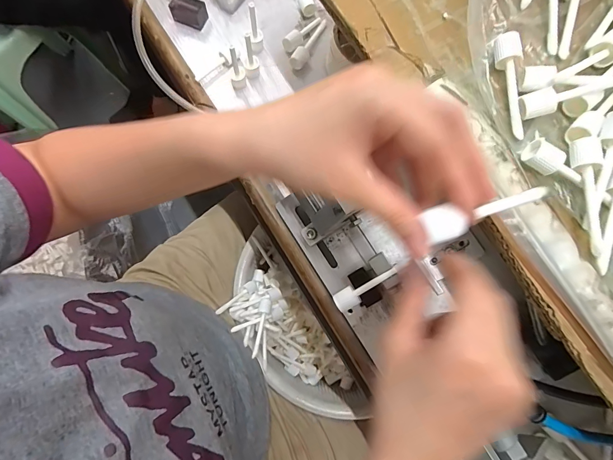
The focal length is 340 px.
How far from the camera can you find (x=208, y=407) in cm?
26.6

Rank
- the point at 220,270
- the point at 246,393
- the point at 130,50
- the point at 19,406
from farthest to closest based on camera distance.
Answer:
the point at 130,50, the point at 220,270, the point at 246,393, the point at 19,406

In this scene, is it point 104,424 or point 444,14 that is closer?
point 104,424

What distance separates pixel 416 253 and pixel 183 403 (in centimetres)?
19.6

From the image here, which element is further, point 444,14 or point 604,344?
point 444,14

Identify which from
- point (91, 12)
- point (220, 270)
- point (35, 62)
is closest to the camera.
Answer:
point (220, 270)

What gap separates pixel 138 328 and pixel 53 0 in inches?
31.56

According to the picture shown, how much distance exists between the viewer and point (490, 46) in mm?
277

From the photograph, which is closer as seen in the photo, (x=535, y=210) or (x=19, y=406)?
(x=19, y=406)

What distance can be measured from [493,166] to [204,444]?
283 millimetres

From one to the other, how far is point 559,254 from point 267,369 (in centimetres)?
42.8

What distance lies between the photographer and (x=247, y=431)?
35.7 centimetres

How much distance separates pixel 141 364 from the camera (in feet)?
0.755

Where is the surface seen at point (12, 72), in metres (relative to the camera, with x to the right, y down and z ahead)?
(-0.665, -0.355, 0.774)

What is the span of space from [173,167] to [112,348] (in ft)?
0.406

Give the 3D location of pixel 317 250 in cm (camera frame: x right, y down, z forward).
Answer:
(1.2, 2.3, 36.9)

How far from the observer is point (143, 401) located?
21.9 centimetres

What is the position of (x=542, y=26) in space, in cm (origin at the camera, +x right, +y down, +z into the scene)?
(19.6, -16.9, 28.4)

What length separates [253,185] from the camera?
0.387 metres

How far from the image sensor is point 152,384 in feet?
0.763

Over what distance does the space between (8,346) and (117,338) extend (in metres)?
0.059

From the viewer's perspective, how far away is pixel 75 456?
0.181 metres

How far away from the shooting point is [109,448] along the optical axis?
18.9cm
